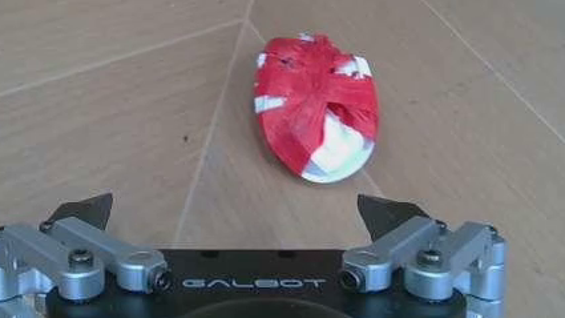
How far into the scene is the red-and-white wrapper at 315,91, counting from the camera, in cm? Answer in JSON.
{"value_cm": 27.2}

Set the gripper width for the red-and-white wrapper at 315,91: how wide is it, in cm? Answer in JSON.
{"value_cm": 6.2}

